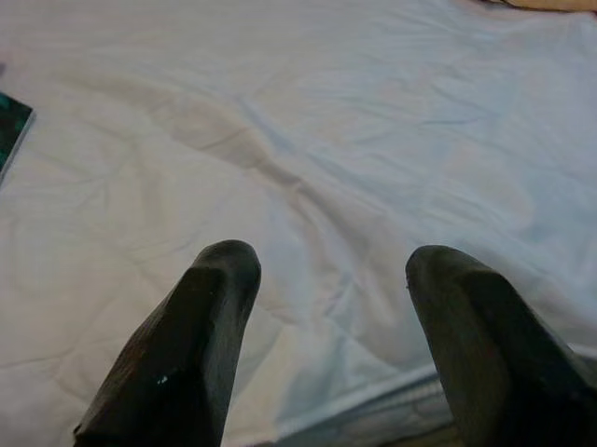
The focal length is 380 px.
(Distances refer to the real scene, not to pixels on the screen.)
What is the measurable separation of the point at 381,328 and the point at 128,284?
179 mm

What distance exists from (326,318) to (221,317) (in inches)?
8.04

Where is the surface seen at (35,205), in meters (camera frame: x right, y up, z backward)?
(-0.216, 0.016, -0.310)

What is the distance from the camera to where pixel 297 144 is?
330 millimetres

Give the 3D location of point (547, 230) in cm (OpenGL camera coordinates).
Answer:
(17.9, -0.4, -27.6)

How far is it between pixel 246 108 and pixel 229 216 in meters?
0.13

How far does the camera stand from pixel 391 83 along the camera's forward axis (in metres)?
0.38

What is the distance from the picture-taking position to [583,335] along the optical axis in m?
0.26

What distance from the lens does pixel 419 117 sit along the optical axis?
341 mm

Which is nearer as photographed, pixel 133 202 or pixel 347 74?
pixel 133 202

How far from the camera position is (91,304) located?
26.0 centimetres

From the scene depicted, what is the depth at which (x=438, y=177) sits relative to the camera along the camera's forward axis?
0.973 ft

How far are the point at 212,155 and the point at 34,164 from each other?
162mm

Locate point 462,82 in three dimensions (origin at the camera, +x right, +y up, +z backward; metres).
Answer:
(0.156, 0.139, -0.368)

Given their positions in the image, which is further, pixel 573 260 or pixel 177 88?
pixel 177 88

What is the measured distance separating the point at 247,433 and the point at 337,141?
234 millimetres

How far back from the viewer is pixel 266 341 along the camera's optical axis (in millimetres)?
258

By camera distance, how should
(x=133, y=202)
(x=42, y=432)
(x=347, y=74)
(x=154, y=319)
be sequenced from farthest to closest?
1. (x=347, y=74)
2. (x=133, y=202)
3. (x=42, y=432)
4. (x=154, y=319)

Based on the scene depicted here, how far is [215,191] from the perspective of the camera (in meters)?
0.31

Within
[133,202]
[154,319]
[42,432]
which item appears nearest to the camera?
[154,319]

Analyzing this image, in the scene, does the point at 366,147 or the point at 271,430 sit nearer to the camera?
the point at 271,430

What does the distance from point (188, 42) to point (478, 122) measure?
1.121ft

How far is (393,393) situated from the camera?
273 millimetres
